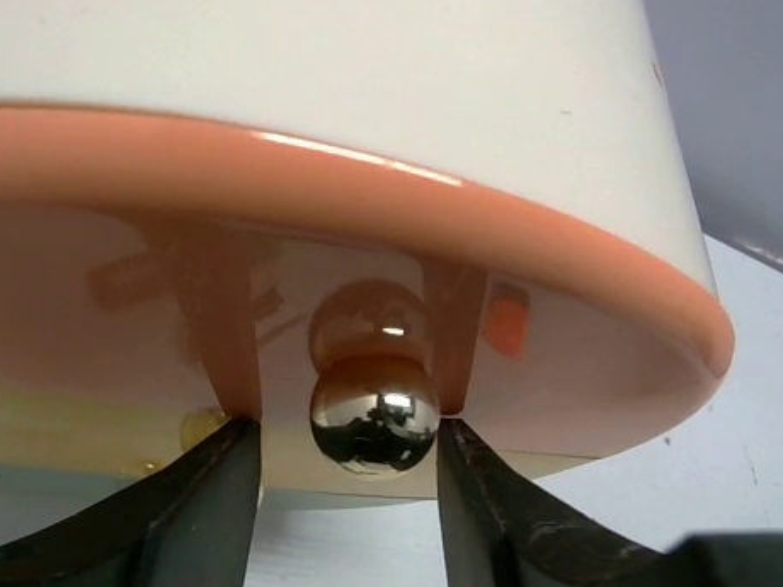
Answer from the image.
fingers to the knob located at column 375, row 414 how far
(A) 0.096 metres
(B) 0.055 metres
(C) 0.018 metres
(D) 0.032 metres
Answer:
(D)
